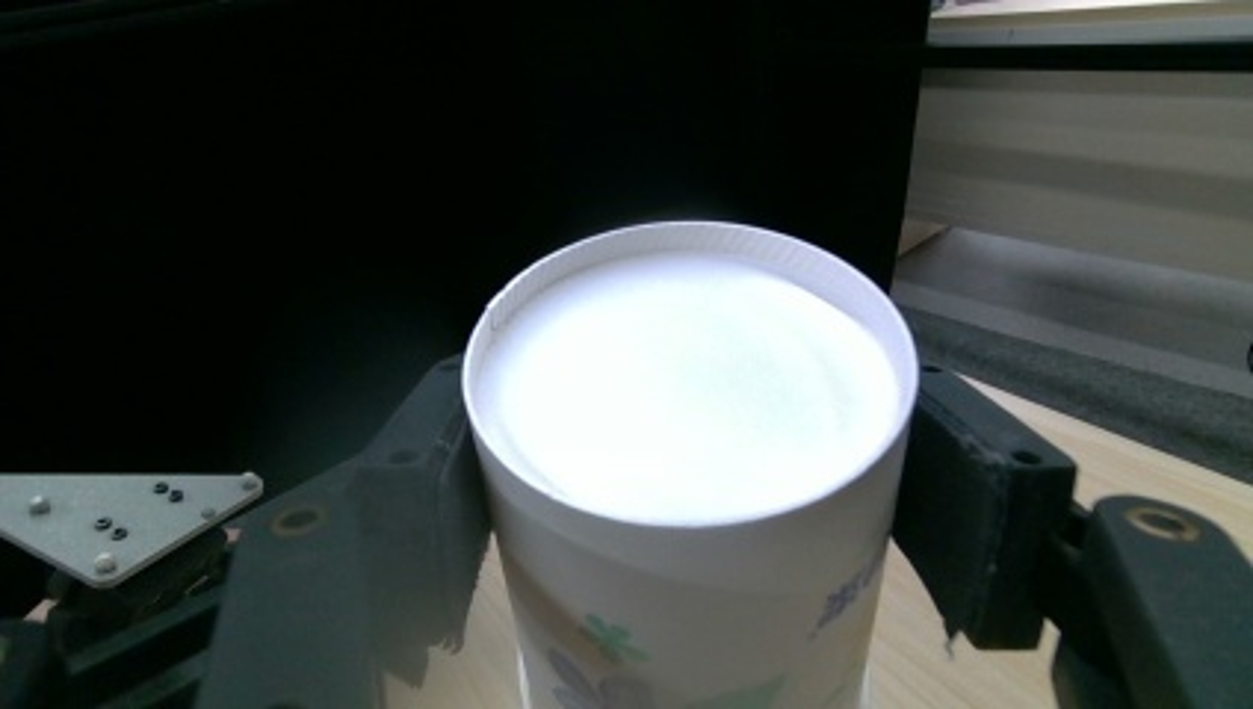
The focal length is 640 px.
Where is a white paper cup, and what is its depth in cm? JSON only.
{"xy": [690, 373], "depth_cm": 8.3}
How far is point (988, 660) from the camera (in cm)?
30.8
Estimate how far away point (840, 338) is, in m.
0.085
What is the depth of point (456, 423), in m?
0.080
